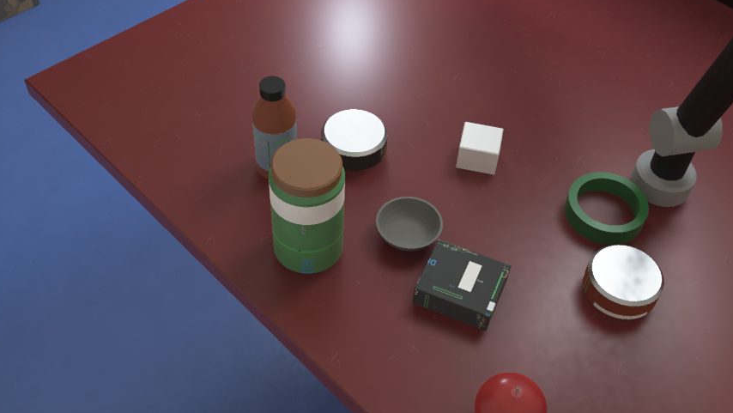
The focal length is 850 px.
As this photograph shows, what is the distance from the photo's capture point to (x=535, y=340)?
93.5 centimetres

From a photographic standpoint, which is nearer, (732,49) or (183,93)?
(732,49)

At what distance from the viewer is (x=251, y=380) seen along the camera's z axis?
161.3 centimetres

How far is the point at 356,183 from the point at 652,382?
0.419 m

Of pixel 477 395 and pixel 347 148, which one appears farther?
pixel 347 148

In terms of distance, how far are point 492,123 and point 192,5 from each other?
1.632ft

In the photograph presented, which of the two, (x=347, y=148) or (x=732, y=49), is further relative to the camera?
(x=347, y=148)

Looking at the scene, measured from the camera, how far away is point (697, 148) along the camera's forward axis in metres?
1.000

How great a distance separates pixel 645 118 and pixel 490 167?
25.4cm

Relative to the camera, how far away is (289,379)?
1618 mm

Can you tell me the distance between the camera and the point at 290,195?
88.0 centimetres

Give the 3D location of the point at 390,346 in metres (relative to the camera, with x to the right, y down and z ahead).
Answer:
(0.026, 0.152, 0.922)

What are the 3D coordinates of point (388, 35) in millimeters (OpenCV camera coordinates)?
(33, -254, 1265)

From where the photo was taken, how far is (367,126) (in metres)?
1.090

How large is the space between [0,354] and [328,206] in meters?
1.030

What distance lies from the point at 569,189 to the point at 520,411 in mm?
364

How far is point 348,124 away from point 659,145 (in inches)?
15.04

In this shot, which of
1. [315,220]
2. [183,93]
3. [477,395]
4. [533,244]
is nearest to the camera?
[477,395]

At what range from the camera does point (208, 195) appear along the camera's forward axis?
3.447 feet

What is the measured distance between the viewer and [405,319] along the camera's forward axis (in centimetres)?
94.5

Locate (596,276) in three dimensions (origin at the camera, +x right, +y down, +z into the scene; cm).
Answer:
(25.6, 7.9, 95.0)

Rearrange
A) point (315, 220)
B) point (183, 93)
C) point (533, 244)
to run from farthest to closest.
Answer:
1. point (183, 93)
2. point (533, 244)
3. point (315, 220)

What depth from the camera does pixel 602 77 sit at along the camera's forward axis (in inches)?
48.12
